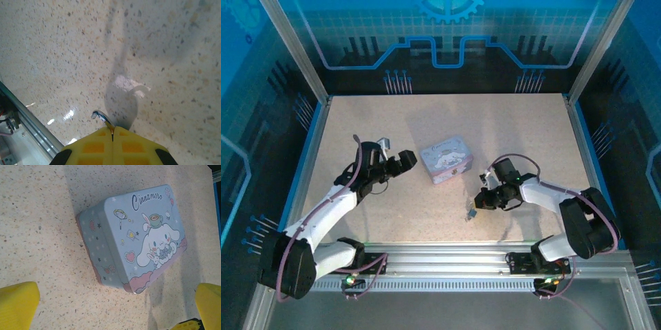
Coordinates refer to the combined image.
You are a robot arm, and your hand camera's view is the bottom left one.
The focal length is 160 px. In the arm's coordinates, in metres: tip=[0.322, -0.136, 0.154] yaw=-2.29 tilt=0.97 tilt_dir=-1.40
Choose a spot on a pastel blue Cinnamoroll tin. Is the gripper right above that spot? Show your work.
Pastel blue Cinnamoroll tin: pixel (139, 236)
Spot straight below the gripper: (39, 278)
Gap right in the image: about 0.101 m
Gap up in the image: about 0.056 m
Image right, in the arm's axes = (cos(yaw), sin(yaw)) = (cos(-2.29), sin(-2.29)) = (-0.659, -0.752)
Image up, in the arm's axes = (-sin(yaw), cos(yaw)) = (0.752, -0.659)
Move = gap right * image right + gap up * image up = 0.101 * (-0.659, -0.752) + 0.056 * (0.752, -0.659) = (-0.024, -0.113) m
Goal = tip + move = (0.322, -0.136) + (-0.024, -0.113) = (0.298, -0.249) m
Length of the move = sqrt((-0.024)^2 + (-0.113)^2) = 0.116 m
Lined up (within 0.02 m)? 0.116 >= 0.02, so no
